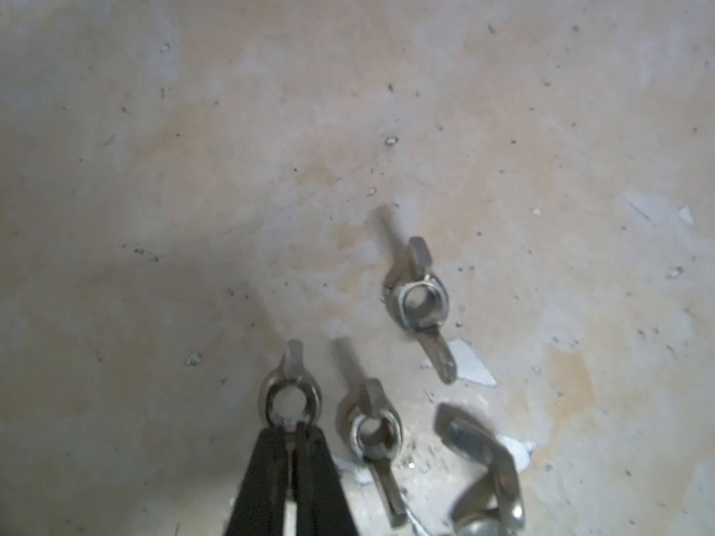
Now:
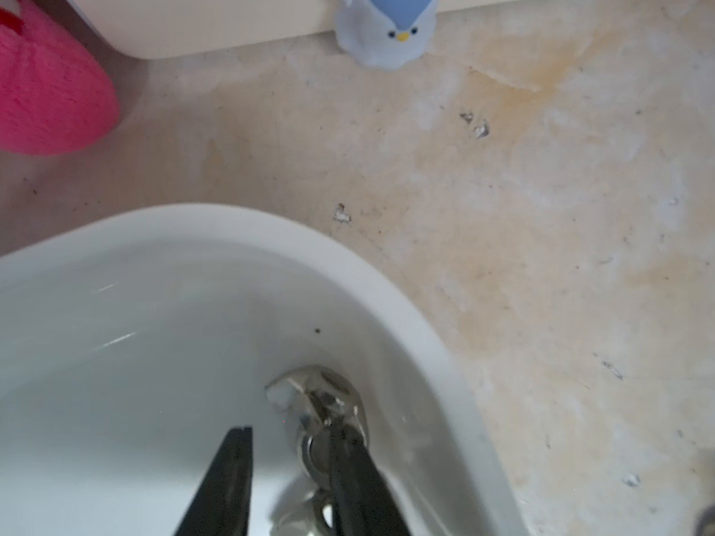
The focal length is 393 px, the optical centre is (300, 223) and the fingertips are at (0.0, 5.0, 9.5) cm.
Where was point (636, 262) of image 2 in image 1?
[142, 129]
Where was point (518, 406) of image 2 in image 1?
[57, 331]
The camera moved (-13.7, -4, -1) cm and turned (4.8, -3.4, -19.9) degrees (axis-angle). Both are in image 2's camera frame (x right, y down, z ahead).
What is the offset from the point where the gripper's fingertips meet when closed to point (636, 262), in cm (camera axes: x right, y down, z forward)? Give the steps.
Same point in image 1: (142, 129)
Lens distortion: small
Corrected for the turn = (142, 129) rotated by (-4.8, 3.4, 19.9) degrees = (205, 122)
Parallax in x = 205 - 636 = -431 px
Pixels from centre = 205 - 300 = -95 px
Depth = (focal length * move right - pixels from centre * move ahead) / parallax = (393 * (-13.7) - (-95) * (-1)) / (-431) = (-5384.1 - 95) / (-431) = -5479.1 / (-431) = 12.7 cm
Right of the camera = (x - centre x) * depth / focal length = (636 - 300) * 12.7 / 393 = 10.9 cm
Down from the camera = (y - centre y) * depth / focal length = (262 - 223) * 12.7 / 393 = 1.3 cm
From the fingertips = (right, down, depth) - fingertips = (10.9, 1.3, 12.7) - (0.0, 5.0, 9.5) = (10.9, -3.7, 3.2) cm
Between the fingers? no
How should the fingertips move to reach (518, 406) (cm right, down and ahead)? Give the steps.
Same point in image 1: (57, 331)
Lens distortion: small
Corrected for the turn = (57, 331) rotated by (-4.8, 3.4, 19.9) degrees = (57, 277)
Parallax in x = 57 - 518 = -461 px
Pixels from centre = 57 - 300 = -243 px
Depth = (focal length * move right - pixels from centre * move ahead) / parallax = (393 * (-13.7) - (-243) * (-1)) / (-461) = (-5384.1 - 243) / (-461) = -5627.1 / (-461) = 12.2 cm
Right of the camera ~ 6.8 cm
Down from the camera ~ 5.3 cm
From the fingertips = (right, down, depth) - fingertips = (6.8, 5.3, 12.2) - (0.0, 5.0, 9.5) = (6.8, 0.3, 2.7) cm
Between the fingers? no
